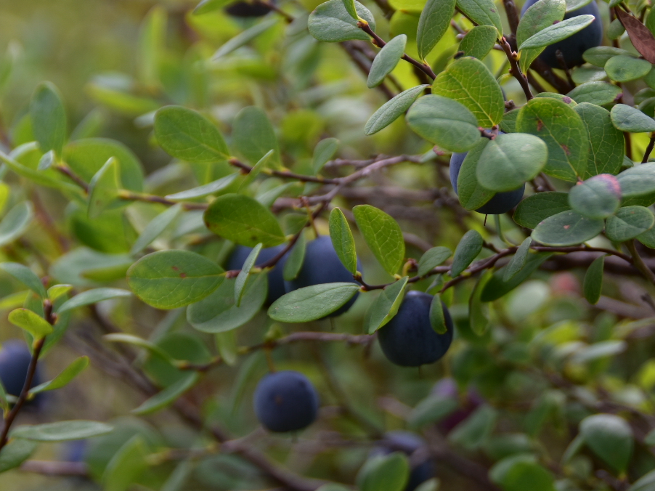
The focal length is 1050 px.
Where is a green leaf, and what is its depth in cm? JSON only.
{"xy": [62, 431], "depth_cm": 13.0}
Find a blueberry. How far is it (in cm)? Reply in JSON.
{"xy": [574, 41], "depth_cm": 12.3}
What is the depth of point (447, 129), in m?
0.100
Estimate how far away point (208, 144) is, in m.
0.133
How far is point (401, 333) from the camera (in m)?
0.125
